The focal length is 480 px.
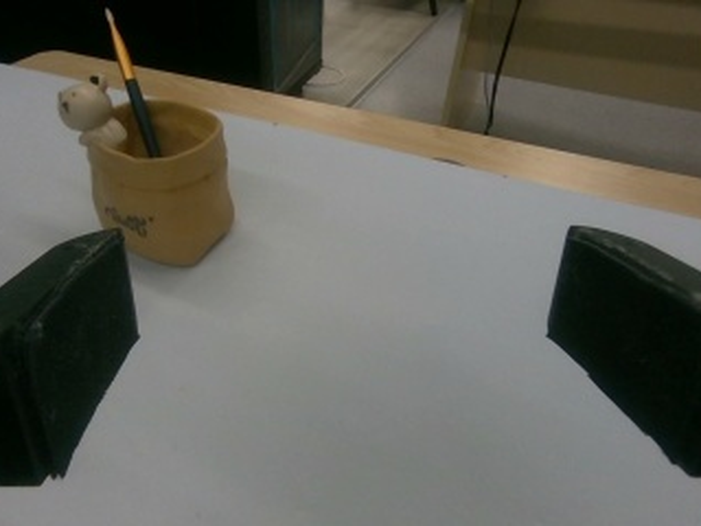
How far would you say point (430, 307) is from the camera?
27.6 cm

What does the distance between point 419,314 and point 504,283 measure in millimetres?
61

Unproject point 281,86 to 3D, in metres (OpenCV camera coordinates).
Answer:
(-0.264, -0.672, 1.795)

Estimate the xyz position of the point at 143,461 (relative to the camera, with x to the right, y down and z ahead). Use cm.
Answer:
(-9.0, 8.6, 19.8)

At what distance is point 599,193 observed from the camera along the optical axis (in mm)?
409

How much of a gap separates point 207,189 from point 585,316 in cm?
21.9

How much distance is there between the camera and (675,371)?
76 mm

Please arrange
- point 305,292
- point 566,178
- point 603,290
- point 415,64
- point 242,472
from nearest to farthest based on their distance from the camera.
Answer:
point 603,290 → point 242,472 → point 305,292 → point 566,178 → point 415,64

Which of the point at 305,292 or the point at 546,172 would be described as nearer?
the point at 305,292

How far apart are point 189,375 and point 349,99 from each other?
2.04 metres

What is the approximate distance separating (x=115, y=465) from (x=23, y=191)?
9.55 inches

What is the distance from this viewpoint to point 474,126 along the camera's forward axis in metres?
1.97

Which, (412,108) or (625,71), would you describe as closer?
(625,71)

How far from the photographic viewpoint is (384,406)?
0.23 m

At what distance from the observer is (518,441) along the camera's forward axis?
219mm

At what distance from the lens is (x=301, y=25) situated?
1879 mm

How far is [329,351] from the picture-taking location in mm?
249

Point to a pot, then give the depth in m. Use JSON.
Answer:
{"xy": [163, 180], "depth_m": 0.241}

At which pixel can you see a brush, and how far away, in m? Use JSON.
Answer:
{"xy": [132, 82], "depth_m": 0.269}
